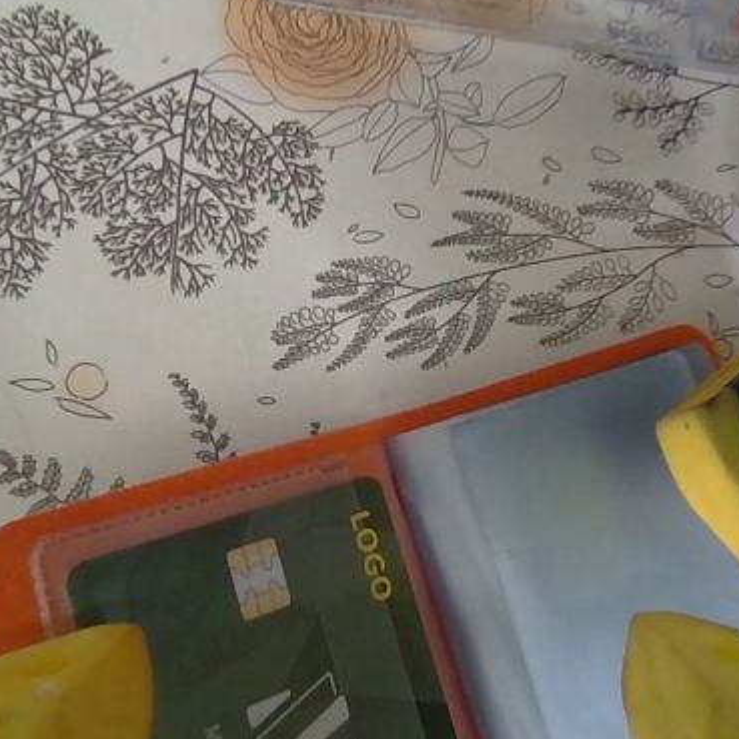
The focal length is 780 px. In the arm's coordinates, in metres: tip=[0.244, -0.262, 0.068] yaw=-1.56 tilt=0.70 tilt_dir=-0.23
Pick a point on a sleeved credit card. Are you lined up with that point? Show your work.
Sleeved credit card: at (307, 725)
Where the gripper would land if lowered straight down: (344, 629)
Error right in the picture ≈ -0.006 m
Error up in the picture ≈ -0.014 m
Picture right, in the arm's axes = (cos(yaw), sin(yaw)) = (cos(-1.56), sin(-1.56)) = (0.011, -1.000)
Picture up, in the arm's axes = (-sin(yaw), cos(yaw)) = (1.000, 0.011)
Move = error right · picture right + error up · picture up = -0.006 · (0.011, -1.000) + (-0.014) · (1.000, 0.011) = (-0.014, 0.006) m
Goal = tip + move = (0.244, -0.262) + (-0.014, 0.006) = (0.230, -0.256) m
Distance to move = √((-0.014)² + 0.006²) = 0.015 m
Lined up (within 0.02 m)? 0.015 < 0.02, so yes
